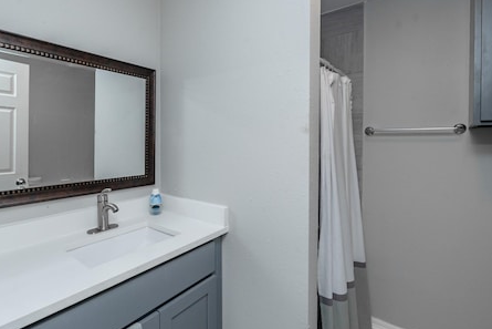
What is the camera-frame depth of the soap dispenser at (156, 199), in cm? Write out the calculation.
Edge pixels: (156, 188), (156, 214)
Physical size parallel to the image plane ≈ 16.6 cm
Size in pixels = 214 - 188 = 26 px
Focal length ≈ 270 px
Distance from the camera = focal length · physical size / size in pixels = 270 · 16.6 / 26 = 172.4 cm
